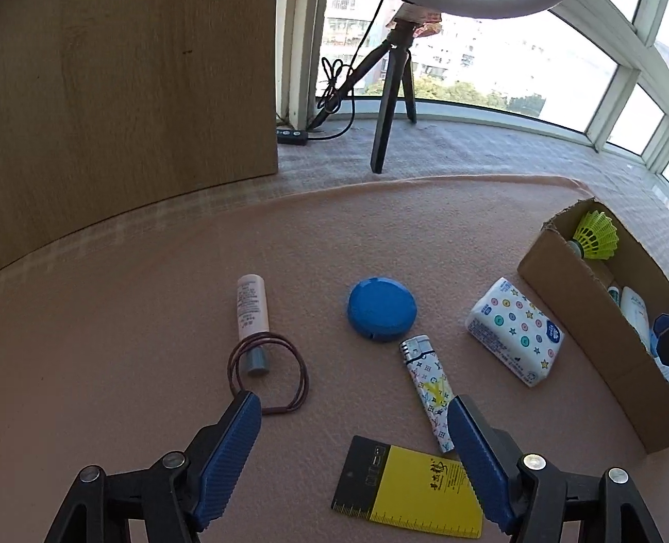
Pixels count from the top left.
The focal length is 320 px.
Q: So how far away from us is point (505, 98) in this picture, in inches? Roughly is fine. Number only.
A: 22
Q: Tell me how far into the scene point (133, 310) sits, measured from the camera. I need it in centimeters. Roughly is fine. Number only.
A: 22
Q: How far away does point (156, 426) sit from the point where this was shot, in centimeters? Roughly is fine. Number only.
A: 16
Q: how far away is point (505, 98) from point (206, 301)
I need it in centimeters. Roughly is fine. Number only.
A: 70
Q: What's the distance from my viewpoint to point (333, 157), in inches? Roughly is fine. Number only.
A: 15
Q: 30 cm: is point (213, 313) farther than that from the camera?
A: no
